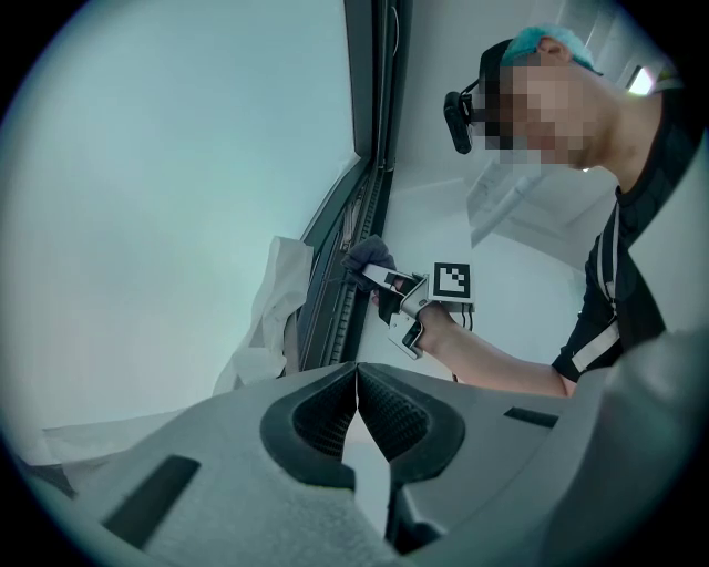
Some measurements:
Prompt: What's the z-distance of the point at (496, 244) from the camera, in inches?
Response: Approx. 53.2 in

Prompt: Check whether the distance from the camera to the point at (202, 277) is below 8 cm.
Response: No

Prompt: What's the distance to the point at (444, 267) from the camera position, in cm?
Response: Approx. 22.7 cm

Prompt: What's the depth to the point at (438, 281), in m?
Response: Approx. 0.223 m

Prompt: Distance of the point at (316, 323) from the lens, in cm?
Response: Approx. 33.7 cm

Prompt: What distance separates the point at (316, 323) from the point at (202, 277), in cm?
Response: Approx. 22.4 cm

